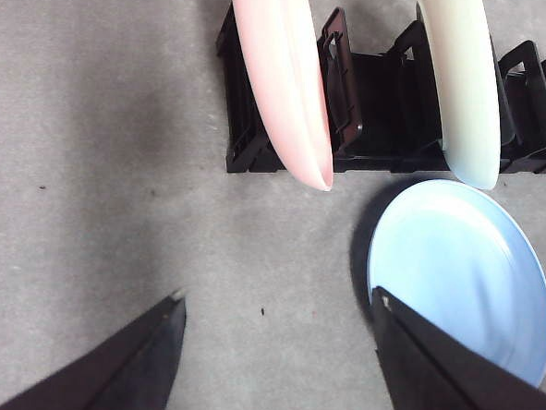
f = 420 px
The estimated distance from the point at (135, 111) to the rack at (383, 98) is 22.9 cm.
The extra depth of the rack at (383, 98) over the point at (224, 404) is 10.4 cm.
From where the picture was taken, the blue plate at (457, 274) is about 39.4 cm away.
From where the picture was taken, the cream plate at (461, 81) is about 27.2 cm away.
From the look of it, the point at (335, 181) is 37.9 cm from the camera.
The point at (373, 34) sits 44.0 cm from the camera.
The point at (209, 150) appears at a camera distance of 34.5 cm.
Between the cream plate at (461, 81) and the blue plate at (457, 274), the distance is 19.7 cm.
